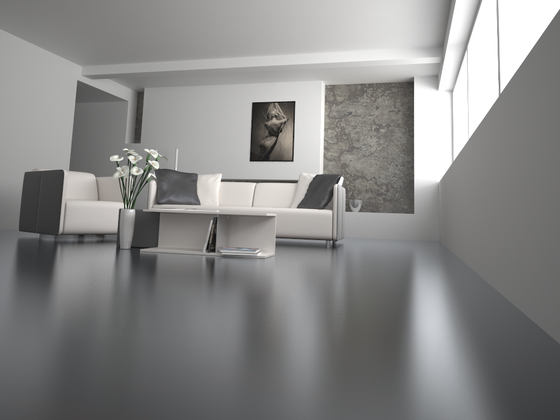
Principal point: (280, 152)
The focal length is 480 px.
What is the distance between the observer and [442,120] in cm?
727

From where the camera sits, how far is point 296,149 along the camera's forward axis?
7819mm

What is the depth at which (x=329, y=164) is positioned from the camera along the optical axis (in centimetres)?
792

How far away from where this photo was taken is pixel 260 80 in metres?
7.98

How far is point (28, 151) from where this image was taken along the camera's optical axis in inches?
255

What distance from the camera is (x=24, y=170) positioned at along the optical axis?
6430 mm

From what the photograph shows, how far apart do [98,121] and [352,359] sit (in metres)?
8.64

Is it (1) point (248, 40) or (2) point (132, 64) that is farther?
(2) point (132, 64)

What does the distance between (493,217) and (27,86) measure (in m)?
6.18

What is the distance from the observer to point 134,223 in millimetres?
3999

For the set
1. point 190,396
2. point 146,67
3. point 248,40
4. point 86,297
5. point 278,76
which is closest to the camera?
point 190,396

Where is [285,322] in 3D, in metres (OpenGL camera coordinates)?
(0.02, -0.50, -1.40)

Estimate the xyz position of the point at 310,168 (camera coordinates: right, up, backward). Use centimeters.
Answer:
(49, -26, -771)

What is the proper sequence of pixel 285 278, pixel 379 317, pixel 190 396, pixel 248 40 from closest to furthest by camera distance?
1. pixel 190 396
2. pixel 379 317
3. pixel 285 278
4. pixel 248 40

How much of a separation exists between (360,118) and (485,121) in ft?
17.5

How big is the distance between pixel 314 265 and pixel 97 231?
8.55ft

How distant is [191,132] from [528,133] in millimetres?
7160

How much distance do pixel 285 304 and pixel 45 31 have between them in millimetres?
5720

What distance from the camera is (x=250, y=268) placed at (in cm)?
276

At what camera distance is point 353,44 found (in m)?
6.17

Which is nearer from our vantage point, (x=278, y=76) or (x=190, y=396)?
(x=190, y=396)

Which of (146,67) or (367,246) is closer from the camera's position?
(367,246)

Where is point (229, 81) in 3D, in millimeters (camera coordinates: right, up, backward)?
(-844, 1188, -8120)
